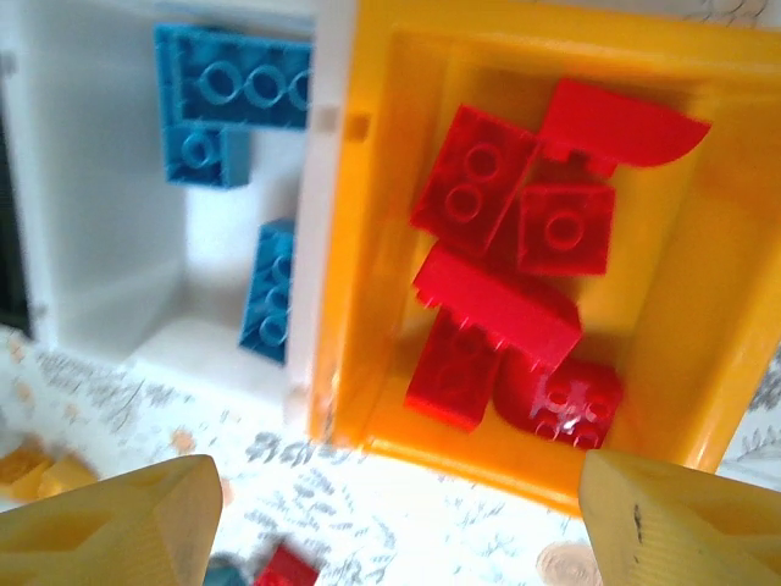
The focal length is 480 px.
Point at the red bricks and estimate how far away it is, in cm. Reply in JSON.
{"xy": [488, 307], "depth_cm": 17.7}
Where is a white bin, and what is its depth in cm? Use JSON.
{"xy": [111, 270], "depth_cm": 20.4}
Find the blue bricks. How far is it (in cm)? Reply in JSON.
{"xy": [233, 86], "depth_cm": 17.5}
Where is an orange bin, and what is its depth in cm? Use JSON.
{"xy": [343, 307], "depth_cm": 14.5}
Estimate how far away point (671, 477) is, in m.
0.076
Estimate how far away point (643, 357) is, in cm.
18.1
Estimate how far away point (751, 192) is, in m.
0.127
